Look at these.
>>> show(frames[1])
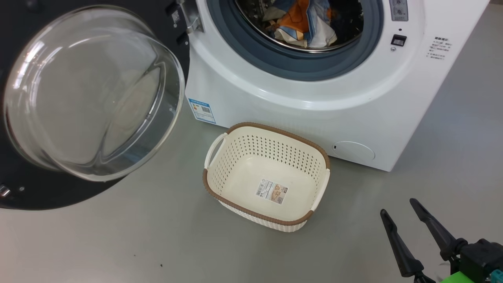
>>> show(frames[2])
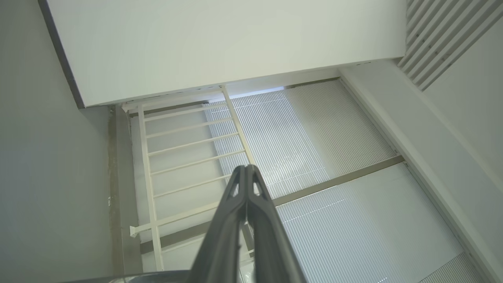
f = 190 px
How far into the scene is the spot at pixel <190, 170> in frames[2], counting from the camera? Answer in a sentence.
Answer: It's about 131.2 cm away.
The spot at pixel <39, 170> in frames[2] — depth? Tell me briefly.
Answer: Roughly 69.3 cm.
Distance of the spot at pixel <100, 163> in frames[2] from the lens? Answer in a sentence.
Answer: I'd say 110.6 cm.
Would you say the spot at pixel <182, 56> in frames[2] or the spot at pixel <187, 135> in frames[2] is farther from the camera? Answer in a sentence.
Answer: That would be the spot at pixel <187, 135> in frames[2].
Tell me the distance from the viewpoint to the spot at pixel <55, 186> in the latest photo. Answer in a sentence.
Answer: The spot at pixel <55, 186> in the latest photo sits about 74.5 cm away.
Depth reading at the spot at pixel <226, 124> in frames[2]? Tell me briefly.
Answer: Maybe 146.9 cm.
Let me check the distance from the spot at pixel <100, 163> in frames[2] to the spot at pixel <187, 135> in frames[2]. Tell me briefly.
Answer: Looks like 54.2 cm.
